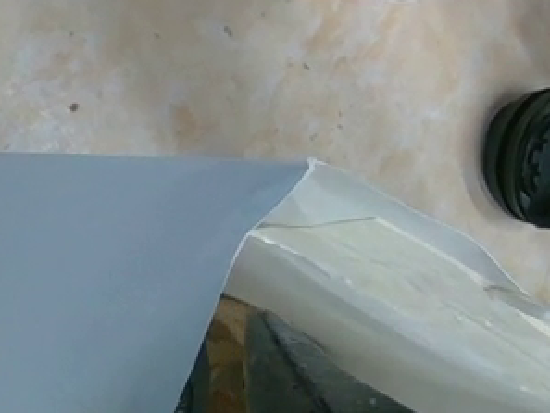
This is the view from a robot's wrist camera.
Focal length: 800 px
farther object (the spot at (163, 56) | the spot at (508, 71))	The spot at (508, 71).
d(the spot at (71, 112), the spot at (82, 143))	17 mm.
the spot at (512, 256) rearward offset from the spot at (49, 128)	207 mm.
